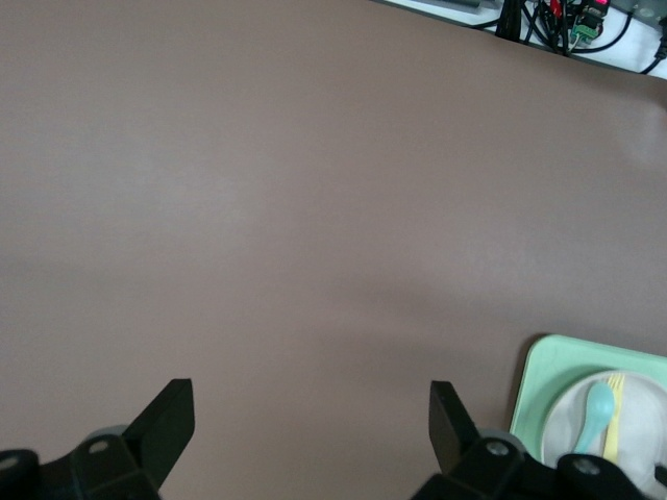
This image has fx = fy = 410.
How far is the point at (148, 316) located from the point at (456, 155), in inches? 16.9in
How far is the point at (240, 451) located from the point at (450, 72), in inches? 21.4in
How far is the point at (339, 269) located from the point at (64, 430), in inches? 15.2in
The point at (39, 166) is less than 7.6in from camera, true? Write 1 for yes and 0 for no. 0
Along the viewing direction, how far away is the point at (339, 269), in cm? 50.4cm
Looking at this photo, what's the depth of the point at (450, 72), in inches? 19.9in
